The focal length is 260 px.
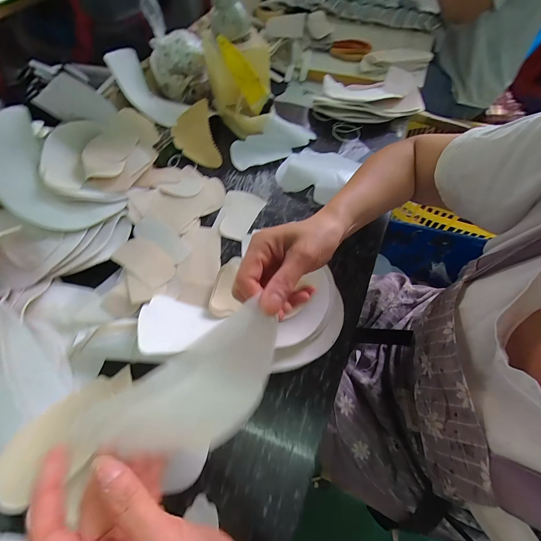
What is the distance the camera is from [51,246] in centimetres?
33.8

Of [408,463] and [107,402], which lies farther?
[408,463]

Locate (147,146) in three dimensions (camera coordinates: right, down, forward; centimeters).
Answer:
(-19.7, -20.0, 41.0)

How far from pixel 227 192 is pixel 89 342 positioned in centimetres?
29.4

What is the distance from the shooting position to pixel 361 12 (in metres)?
0.779

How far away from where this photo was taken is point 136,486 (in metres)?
0.150

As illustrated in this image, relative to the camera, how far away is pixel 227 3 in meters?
0.409

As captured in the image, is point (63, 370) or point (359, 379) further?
point (359, 379)

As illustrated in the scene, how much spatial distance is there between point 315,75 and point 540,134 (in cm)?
61.5

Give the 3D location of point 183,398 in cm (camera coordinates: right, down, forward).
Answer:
(-6.2, 9.1, 18.2)

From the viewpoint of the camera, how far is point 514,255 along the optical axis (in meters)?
0.213

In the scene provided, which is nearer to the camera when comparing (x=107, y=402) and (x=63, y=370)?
(x=107, y=402)

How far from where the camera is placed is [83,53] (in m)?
1.035

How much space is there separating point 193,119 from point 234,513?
56.1cm

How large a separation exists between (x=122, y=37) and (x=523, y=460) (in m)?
1.467

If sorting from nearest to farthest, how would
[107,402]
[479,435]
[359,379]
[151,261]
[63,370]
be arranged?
1. [107,402]
2. [479,435]
3. [63,370]
4. [151,261]
5. [359,379]

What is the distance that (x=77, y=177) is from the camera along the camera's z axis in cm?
37.1

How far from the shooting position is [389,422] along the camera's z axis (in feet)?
1.216

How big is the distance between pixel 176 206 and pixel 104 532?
1.182ft

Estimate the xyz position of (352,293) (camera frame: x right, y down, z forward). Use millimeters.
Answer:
(112, 31, 350)

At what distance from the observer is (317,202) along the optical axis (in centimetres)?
42.2

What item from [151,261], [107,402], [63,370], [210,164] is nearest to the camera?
[107,402]

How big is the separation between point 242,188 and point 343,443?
43.9 centimetres
